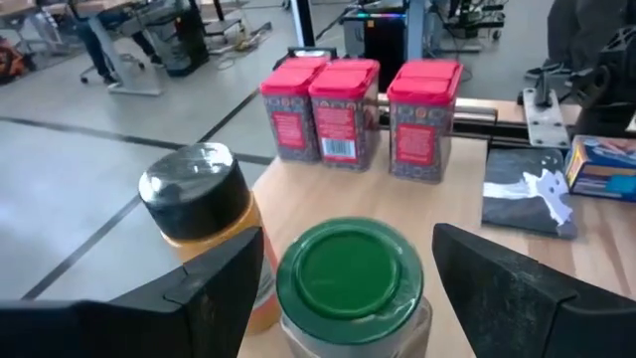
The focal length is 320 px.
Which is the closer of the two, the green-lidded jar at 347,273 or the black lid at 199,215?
It's the green-lidded jar.

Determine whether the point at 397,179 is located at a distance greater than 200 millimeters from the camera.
yes

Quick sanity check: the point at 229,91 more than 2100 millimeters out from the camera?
yes

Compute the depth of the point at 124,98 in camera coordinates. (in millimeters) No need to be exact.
Depth: 3081 millimeters.

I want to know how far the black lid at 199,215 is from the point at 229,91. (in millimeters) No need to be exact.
My estimate is 2918 millimeters.

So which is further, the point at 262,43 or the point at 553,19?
The point at 262,43 is more distant.

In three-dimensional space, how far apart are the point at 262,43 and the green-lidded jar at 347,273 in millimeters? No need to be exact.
The distance is about 4113 millimeters.

